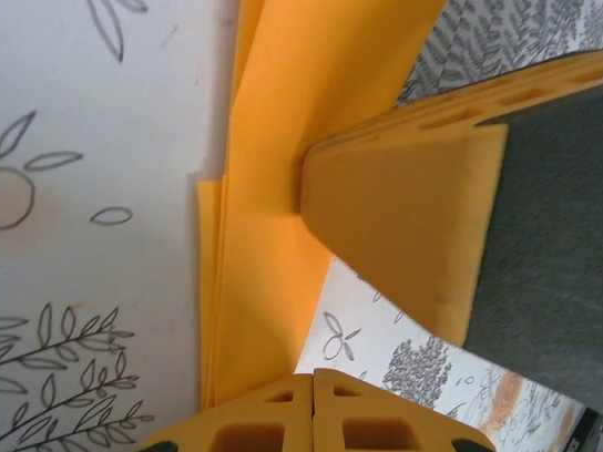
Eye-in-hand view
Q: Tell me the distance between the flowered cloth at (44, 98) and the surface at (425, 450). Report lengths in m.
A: 0.070
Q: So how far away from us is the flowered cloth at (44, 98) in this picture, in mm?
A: 57
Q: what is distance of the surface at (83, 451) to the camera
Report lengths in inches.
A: 2.8
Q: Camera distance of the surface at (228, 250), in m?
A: 0.080
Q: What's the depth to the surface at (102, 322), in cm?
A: 6.8
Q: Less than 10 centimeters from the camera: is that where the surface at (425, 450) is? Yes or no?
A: yes
